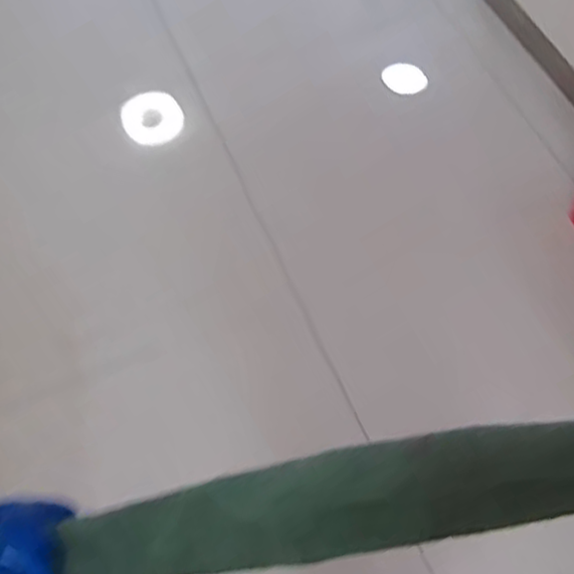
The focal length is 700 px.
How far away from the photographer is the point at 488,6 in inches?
91.59

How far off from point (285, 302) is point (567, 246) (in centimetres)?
73.5

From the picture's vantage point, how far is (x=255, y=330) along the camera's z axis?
5.480 feet

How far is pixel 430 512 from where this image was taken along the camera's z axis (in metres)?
0.330

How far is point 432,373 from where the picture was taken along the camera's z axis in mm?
1369

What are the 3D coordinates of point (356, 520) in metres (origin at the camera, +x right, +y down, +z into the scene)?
(0.034, 0.111, 0.326)

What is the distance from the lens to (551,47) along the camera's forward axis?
212.5cm

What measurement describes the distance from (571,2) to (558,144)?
376mm

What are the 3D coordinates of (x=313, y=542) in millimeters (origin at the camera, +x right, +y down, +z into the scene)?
(14, 119, 322)

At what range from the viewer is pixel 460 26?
2421mm

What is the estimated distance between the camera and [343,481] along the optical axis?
0.319m

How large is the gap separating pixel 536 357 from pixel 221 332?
736mm

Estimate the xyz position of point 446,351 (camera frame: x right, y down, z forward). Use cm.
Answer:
(32.1, 13.0, 137.1)

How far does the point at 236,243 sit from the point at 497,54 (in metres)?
1.186

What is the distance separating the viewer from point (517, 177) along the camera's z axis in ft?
6.421

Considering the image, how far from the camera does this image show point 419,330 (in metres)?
1.408
